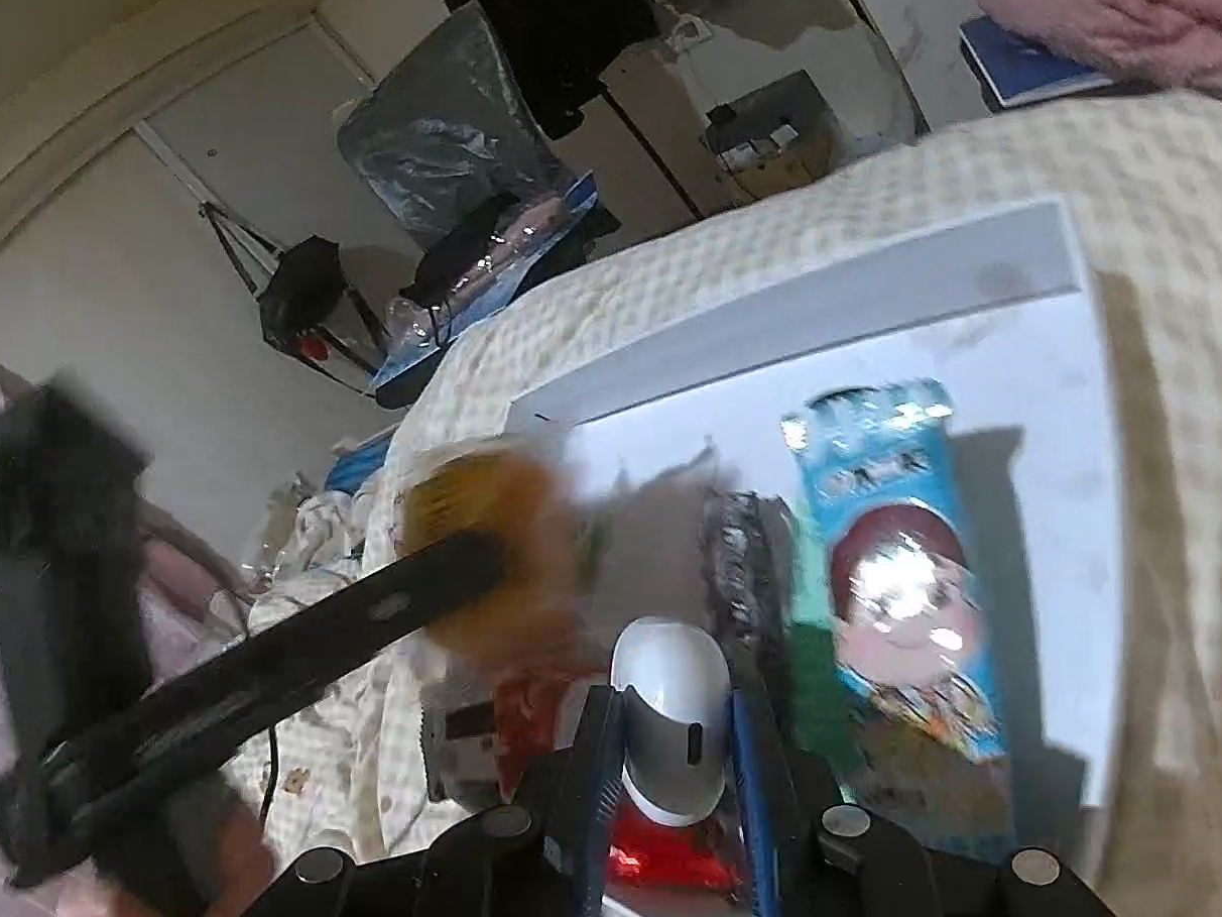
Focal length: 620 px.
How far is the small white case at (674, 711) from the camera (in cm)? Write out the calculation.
Real size ≈ 4.2 cm
Opposite edges: (661, 617), (690, 825)
Size in pixels = √((690 - 661)² + (825 - 617)²) = 210 px
Depth = focal length · real size / size in pixels = 620 · 4.2 / 210 = 12.4 cm
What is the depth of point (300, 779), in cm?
45.2
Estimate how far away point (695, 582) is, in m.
0.22
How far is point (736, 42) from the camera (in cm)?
128.3
